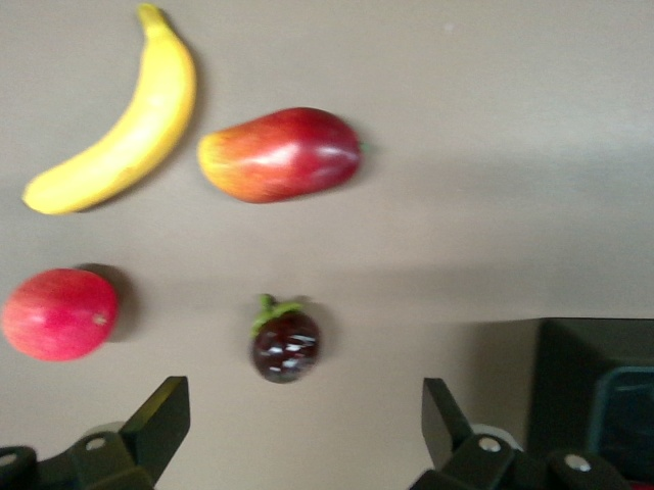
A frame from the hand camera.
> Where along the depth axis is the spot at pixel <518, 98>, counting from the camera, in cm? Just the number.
30.8
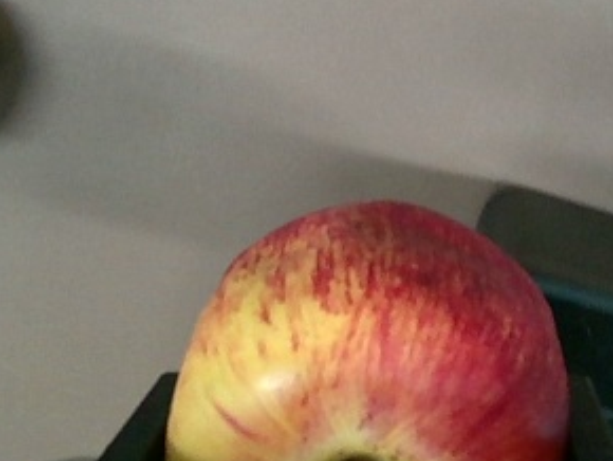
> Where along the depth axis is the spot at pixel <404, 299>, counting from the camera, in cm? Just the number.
12.8
